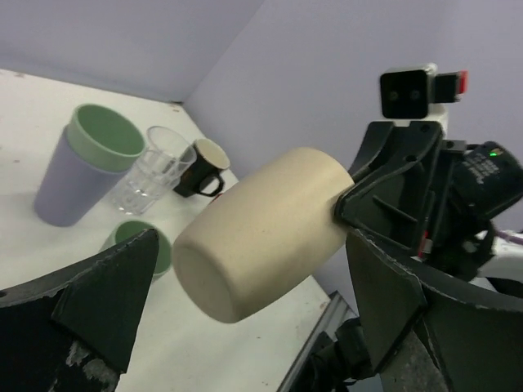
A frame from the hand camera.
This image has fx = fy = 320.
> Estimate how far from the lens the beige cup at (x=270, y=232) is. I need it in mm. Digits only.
165
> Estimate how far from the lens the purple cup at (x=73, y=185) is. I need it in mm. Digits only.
374
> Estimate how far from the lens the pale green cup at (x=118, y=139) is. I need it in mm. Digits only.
420
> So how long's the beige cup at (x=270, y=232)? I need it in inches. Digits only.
4.8
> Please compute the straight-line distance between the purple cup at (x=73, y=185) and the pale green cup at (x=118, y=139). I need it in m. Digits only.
0.085
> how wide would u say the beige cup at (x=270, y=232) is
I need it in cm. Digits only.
6.6
